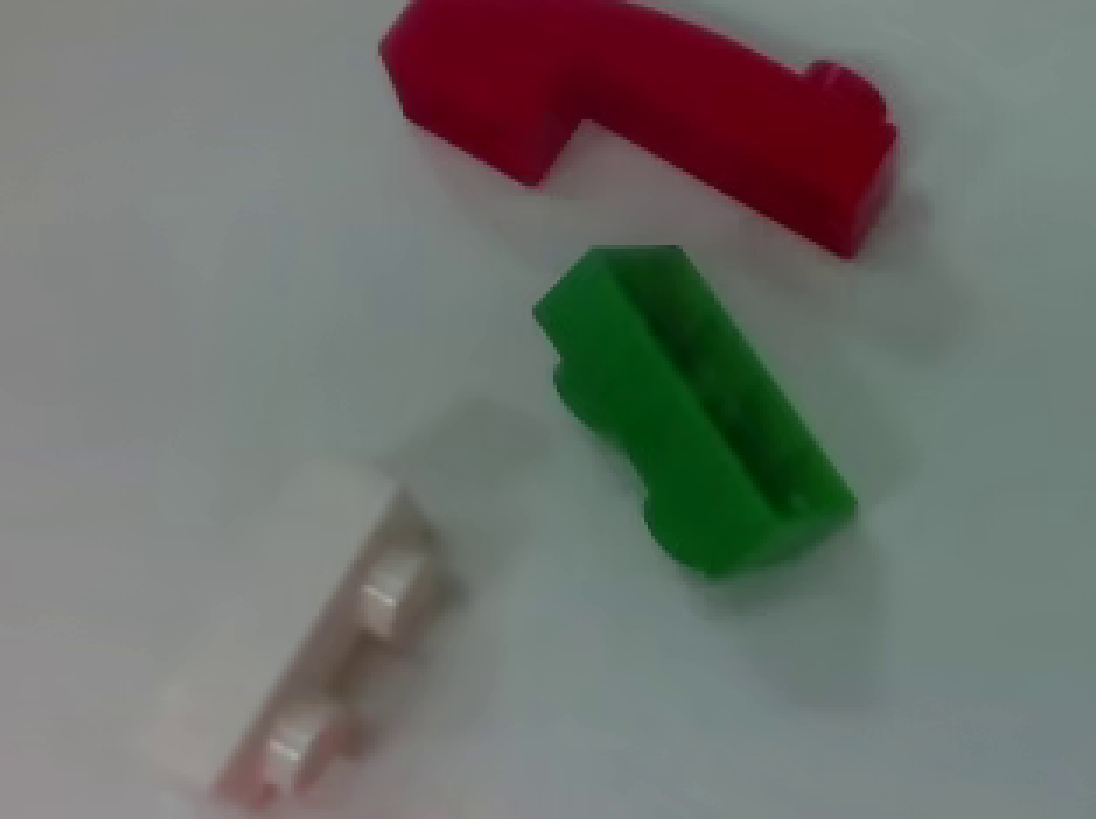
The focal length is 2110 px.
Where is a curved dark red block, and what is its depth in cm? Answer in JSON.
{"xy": [639, 113], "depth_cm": 20.7}
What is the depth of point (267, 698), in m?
0.185
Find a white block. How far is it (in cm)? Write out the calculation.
Pixel: (302, 642)
Opposite edges: (188, 788), (400, 488)
Apparent span = √((400 - 188)² + (788 - 488)²) = 367 px
Actual span ≈ 3.1 cm
Distance from the camera = focal length × actual span / apparent span = 2110 × 3.1 / 367 = 17.8 cm
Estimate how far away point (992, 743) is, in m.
0.199
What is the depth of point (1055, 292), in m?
0.212
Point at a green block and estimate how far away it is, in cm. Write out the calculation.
Pixel: (698, 414)
Opposite edges: (579, 261), (786, 561)
Apparent span = √((786 - 579)² + (561 - 261)²) = 364 px
Actual span ≈ 3.4 cm
Distance from the camera = focal length × actual span / apparent span = 2110 × 3.4 / 364 = 19.7 cm
